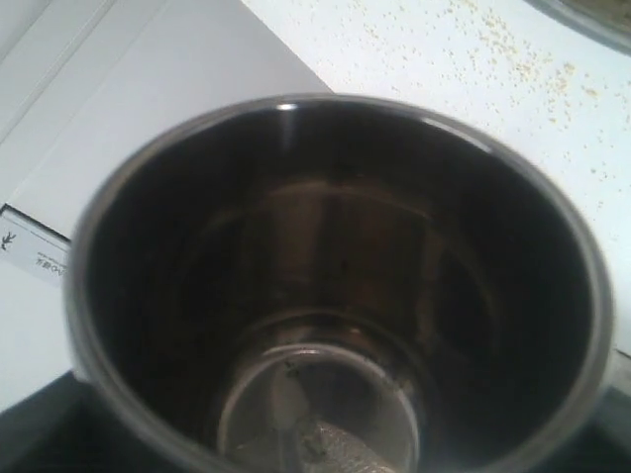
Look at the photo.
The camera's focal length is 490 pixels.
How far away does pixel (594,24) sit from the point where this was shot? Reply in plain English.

In camera coordinates, pixel (594,24) has a depth of 141 mm.

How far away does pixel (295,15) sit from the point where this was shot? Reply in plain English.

In camera coordinates, pixel (295,15) has a depth of 378 mm.

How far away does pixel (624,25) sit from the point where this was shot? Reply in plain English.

In camera coordinates, pixel (624,25) has a depth of 139 mm.

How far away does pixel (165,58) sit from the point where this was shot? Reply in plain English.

In camera coordinates, pixel (165,58) has a depth of 798 mm.

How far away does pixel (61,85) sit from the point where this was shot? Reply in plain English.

In camera coordinates, pixel (61,85) has a depth of 747 mm.

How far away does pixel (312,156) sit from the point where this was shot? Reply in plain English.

In camera coordinates, pixel (312,156) has a depth of 114 mm.

